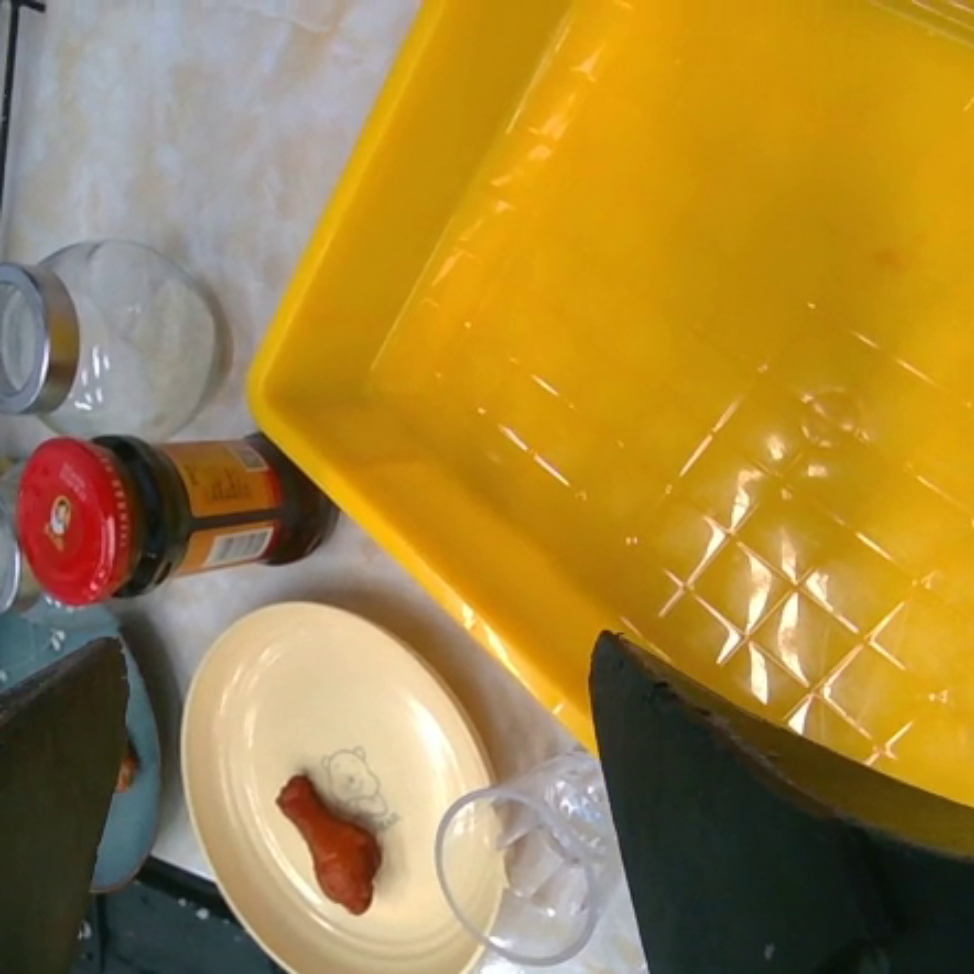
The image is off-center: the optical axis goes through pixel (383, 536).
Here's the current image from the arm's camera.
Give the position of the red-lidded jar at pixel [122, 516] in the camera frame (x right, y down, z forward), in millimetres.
(-96, -7, 318)
